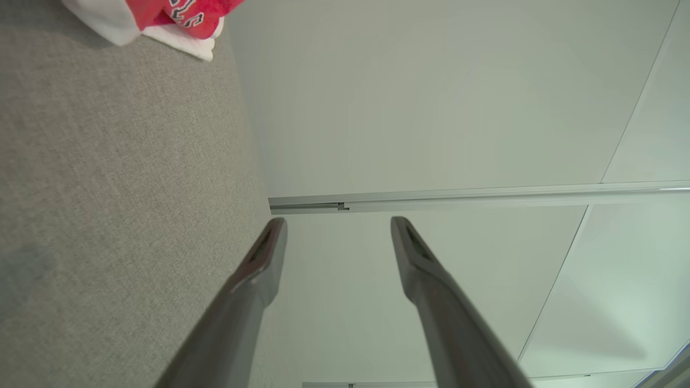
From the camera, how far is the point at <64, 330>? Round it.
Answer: 11 centimeters
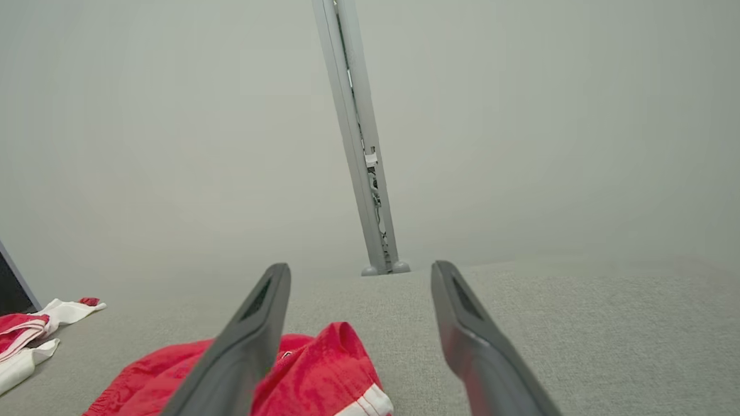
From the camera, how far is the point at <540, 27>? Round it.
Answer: 60 centimeters
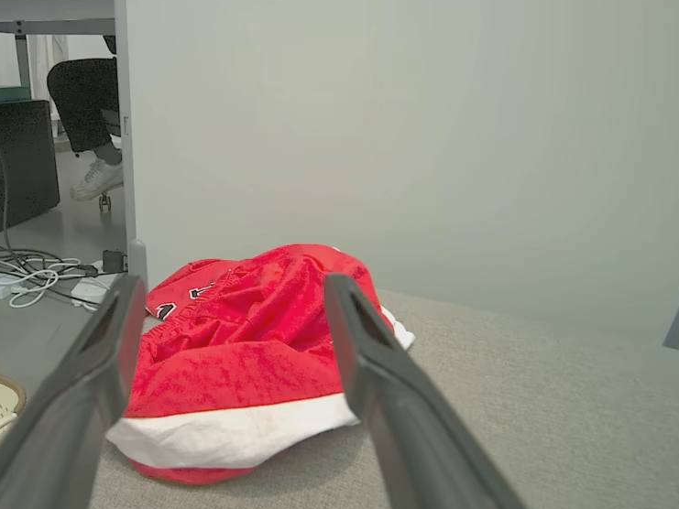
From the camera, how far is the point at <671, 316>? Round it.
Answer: 77 centimeters
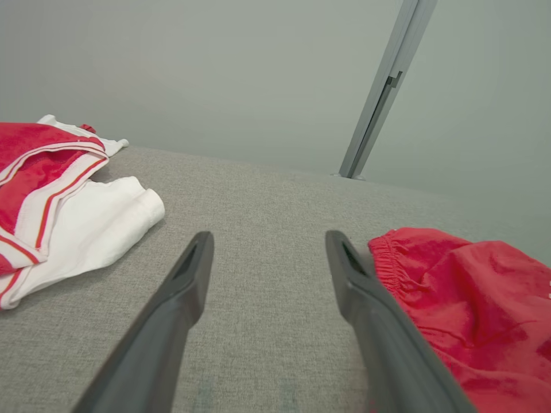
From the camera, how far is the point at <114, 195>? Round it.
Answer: 26 centimeters
